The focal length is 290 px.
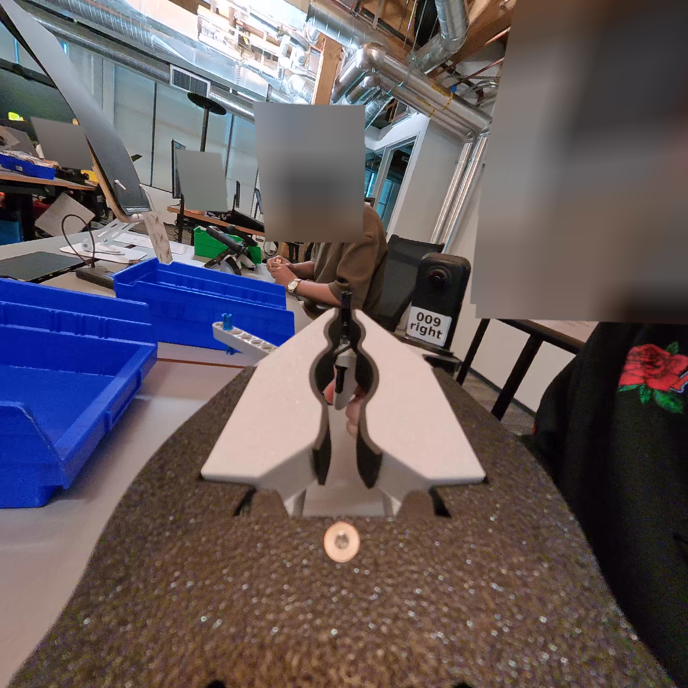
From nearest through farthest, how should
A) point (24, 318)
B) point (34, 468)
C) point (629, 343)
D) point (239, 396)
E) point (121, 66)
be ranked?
point (239, 396), point (34, 468), point (629, 343), point (24, 318), point (121, 66)

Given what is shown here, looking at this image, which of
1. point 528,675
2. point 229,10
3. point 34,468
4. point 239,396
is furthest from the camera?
point 229,10

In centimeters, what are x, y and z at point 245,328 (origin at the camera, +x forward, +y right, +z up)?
(52.0, -17.7, 2.9)

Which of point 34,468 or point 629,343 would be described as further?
point 629,343

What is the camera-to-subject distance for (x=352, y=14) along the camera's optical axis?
105.34 inches

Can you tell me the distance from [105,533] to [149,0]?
5841 mm

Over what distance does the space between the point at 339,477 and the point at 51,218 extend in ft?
13.878

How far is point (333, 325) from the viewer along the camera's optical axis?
12.2cm

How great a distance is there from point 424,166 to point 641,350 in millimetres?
4102

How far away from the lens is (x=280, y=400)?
8.4 centimetres

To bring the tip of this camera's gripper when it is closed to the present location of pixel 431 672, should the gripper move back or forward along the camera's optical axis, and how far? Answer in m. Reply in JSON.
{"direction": "back", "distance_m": 0.115}

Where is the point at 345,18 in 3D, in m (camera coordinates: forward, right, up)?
(2.622, 0.015, 2.960)

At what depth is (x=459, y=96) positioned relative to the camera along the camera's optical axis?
3361 millimetres

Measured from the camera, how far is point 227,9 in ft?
11.402

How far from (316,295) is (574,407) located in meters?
0.809

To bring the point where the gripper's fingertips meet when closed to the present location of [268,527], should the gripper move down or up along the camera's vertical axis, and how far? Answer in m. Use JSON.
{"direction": "down", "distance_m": 0.047}

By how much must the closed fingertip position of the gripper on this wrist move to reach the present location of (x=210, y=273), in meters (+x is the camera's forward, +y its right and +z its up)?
(0.501, -0.302, 0.145)

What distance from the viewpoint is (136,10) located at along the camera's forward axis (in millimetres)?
3470

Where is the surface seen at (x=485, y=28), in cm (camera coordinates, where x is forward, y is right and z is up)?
(247.3, 121.4, 270.0)

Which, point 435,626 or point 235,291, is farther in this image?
point 235,291

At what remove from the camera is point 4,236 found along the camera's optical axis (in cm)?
250.2

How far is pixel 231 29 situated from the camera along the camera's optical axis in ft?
12.260

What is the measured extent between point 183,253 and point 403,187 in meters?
3.395

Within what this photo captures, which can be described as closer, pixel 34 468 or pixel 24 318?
pixel 34 468

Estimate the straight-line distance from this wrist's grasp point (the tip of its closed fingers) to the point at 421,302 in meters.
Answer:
0.146

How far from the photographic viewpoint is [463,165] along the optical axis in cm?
348.6

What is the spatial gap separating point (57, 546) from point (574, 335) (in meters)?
0.682
